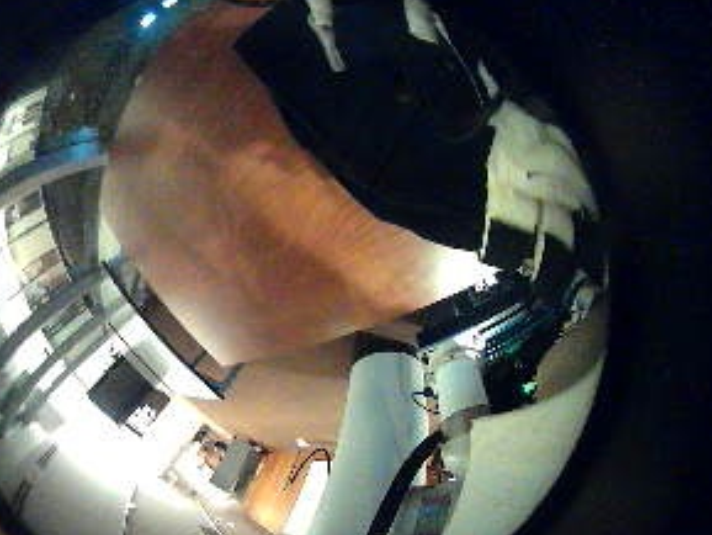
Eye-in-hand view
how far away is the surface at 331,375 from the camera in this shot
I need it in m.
Somewhere near 1.459 m.
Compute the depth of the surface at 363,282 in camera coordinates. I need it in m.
Approximately 0.245 m.
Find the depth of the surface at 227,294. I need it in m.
I'd estimate 0.261 m.
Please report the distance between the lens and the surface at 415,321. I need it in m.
Around 1.147 m.
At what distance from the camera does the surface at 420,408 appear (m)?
0.846 m or so.
